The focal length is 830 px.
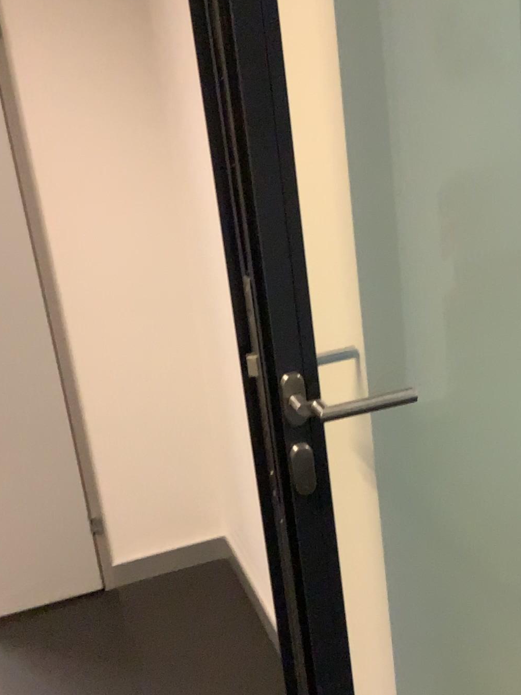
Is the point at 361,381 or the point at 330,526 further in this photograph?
the point at 361,381

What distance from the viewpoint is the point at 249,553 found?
2.68m

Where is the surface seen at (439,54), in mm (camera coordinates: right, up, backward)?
(249, 407, -1156)

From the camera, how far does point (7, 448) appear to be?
2.52 metres

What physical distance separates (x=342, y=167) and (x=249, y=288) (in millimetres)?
247

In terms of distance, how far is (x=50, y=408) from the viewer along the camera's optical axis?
254cm

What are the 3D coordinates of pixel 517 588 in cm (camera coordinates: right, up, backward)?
(44, -41, -142)

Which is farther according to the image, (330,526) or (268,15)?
(330,526)

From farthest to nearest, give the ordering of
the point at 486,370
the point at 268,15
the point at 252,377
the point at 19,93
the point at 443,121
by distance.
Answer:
the point at 19,93 > the point at 486,370 > the point at 443,121 > the point at 252,377 > the point at 268,15

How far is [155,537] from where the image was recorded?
9.13 feet

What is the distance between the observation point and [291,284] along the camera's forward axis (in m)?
1.05

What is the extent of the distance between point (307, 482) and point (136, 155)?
1565mm

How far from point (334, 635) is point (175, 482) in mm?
1610

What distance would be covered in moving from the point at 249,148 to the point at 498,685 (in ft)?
3.44

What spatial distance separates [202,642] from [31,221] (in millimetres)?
1302

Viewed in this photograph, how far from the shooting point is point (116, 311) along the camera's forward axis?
2.54 metres

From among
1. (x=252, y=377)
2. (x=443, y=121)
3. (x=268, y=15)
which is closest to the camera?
(x=268, y=15)

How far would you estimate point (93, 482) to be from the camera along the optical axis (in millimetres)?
2640

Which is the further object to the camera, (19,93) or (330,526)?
(19,93)

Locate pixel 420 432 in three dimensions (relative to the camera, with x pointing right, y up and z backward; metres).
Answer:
(0.25, -0.13, -1.29)

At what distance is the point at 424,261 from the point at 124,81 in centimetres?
145

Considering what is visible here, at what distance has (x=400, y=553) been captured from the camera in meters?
1.33

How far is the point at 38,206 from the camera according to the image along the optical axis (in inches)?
94.3
